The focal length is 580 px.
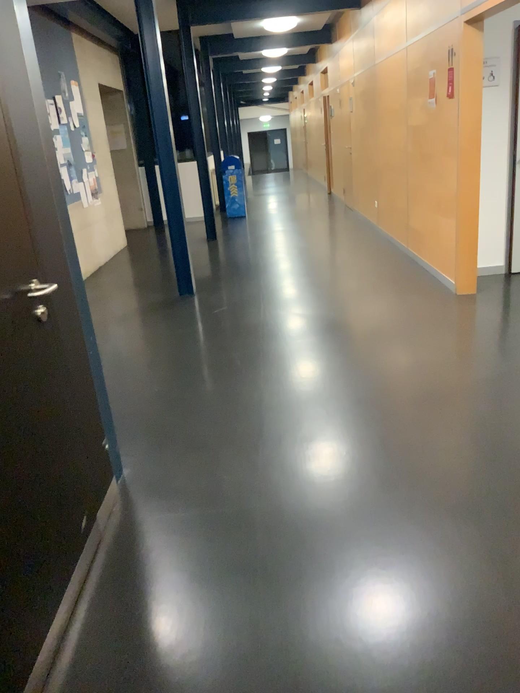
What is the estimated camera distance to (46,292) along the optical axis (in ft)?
6.24

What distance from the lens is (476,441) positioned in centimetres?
261

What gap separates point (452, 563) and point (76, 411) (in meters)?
1.40

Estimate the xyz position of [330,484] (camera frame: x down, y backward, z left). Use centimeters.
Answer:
(61, -240, -30)

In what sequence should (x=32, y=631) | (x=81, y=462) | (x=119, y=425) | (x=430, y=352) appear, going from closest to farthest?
(x=32, y=631) → (x=81, y=462) → (x=119, y=425) → (x=430, y=352)

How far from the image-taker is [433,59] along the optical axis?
182 inches

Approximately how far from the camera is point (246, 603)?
6.02 feet

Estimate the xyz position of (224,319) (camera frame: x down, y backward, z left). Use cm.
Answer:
(-16, -467, 27)

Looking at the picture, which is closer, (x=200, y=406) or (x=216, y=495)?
(x=216, y=495)

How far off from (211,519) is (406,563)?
2.48 ft

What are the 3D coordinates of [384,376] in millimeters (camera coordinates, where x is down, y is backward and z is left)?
(218, -3373, -735)

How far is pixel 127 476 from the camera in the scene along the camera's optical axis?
262cm

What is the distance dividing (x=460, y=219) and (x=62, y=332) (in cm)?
350

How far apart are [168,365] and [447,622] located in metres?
2.55

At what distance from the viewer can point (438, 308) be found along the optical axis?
14.6ft

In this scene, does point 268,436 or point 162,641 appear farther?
point 268,436

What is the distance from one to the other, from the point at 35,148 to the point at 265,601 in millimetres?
1617

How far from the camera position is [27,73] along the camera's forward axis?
1.75 meters

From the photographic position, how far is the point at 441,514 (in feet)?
7.05

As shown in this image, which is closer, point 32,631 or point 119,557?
point 32,631

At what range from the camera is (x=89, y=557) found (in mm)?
2096

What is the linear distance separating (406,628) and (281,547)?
53 cm

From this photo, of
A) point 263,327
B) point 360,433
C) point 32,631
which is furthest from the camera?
point 263,327
